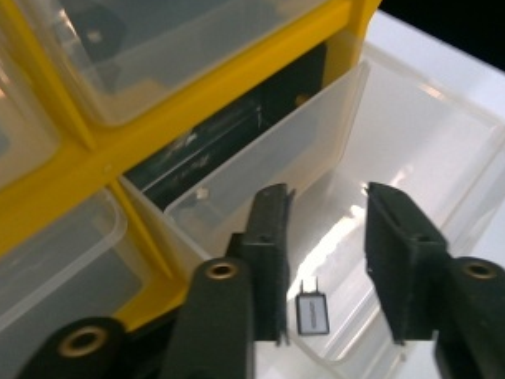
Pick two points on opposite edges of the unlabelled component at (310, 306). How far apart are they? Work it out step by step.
Physical size ≈ 1.5 cm
Edge pixels: (295, 307), (326, 305)
Size in pixels = √((326 − 295)² + (307 − 305)²) = 31 px
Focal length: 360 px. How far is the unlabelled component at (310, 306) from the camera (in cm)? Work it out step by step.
Depth = focal length × physical size / size in pixels = 360 × 1.5 / 31 = 17.4 cm
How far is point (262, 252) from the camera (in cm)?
7.2
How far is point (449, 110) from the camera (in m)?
0.152
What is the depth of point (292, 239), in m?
0.220
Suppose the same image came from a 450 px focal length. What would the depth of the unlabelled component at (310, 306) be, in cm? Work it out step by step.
Depth = focal length × physical size / size in pixels = 450 × 1.5 / 31 = 21.8 cm
